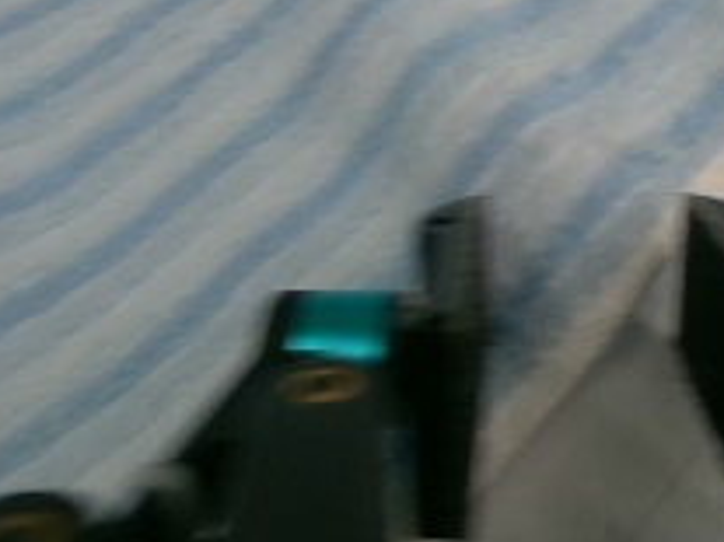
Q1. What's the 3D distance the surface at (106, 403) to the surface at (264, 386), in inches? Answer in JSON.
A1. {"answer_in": 2.1}

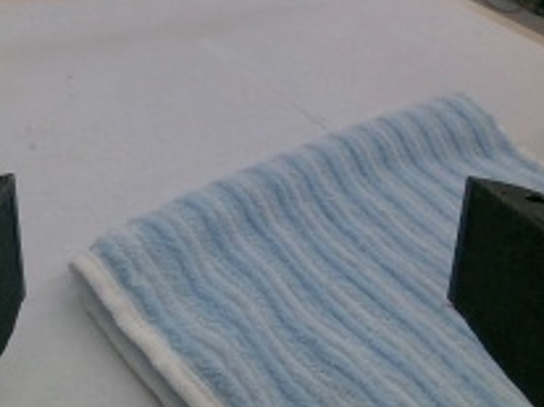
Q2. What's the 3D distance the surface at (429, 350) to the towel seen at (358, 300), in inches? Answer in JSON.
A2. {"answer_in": 1.2}

